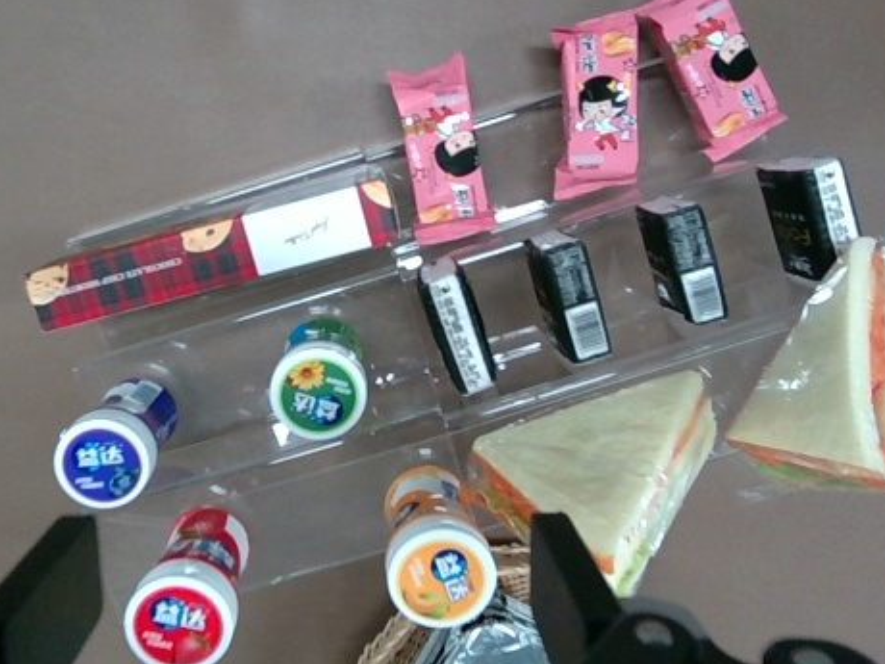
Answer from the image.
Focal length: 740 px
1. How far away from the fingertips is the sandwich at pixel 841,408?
~320 mm
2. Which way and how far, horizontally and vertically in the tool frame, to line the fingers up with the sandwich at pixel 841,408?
242 mm right / 43 mm down
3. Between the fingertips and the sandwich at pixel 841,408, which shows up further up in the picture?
the sandwich at pixel 841,408
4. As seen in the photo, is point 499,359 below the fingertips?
no
